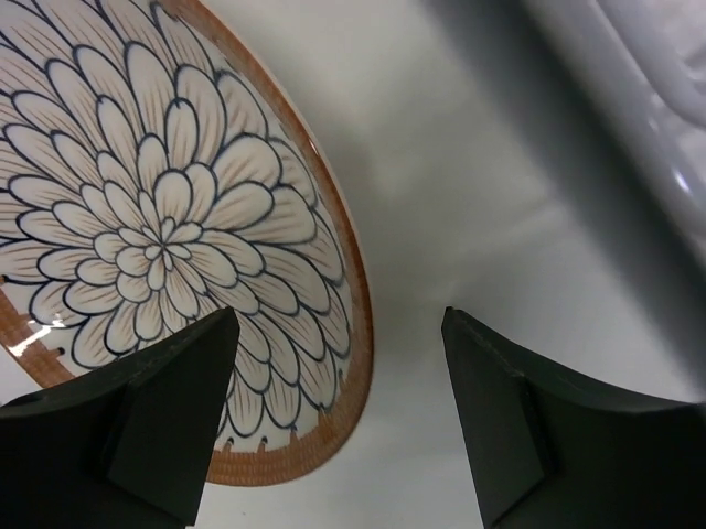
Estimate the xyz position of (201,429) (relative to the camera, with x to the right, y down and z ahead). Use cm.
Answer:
(-4.2, 4.4, 11.6)

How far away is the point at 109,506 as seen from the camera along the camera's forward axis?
75mm

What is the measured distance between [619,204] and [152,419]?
0.12 metres

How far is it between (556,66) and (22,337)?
251mm

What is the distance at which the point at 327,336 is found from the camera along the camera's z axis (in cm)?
15.3

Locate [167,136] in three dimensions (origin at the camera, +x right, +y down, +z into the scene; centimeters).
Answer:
(-6.7, -4.6, 15.2)

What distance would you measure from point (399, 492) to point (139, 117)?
0.625 feet

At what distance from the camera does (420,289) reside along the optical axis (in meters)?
0.15

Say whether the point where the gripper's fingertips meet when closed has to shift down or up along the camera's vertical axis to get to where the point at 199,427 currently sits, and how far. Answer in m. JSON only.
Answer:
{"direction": "down", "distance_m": 0.024}

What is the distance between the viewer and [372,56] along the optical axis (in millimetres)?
121

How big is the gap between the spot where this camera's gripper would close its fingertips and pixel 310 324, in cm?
1.6

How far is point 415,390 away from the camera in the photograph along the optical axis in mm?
168

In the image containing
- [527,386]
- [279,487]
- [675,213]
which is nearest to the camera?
[527,386]

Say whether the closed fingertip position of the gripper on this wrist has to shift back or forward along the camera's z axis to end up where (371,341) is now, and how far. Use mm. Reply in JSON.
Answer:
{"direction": "back", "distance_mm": 19}

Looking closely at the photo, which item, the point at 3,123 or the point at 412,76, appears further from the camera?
the point at 3,123

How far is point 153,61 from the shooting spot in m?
0.14

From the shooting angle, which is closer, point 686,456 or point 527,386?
point 686,456

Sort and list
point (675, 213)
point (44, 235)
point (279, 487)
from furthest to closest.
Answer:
1. point (279, 487)
2. point (44, 235)
3. point (675, 213)

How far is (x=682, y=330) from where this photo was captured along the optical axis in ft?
0.40

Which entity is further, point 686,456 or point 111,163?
point 111,163

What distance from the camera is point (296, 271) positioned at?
0.15 metres

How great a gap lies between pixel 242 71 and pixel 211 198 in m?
0.06

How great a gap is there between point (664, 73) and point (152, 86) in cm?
14.6

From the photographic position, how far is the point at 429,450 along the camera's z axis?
17.9cm

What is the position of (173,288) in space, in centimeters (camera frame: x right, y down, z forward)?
(-8.0, 1.0, 18.8)

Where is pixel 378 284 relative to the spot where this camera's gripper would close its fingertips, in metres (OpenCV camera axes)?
(0.014, -0.011, 0.004)

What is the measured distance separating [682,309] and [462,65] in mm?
90
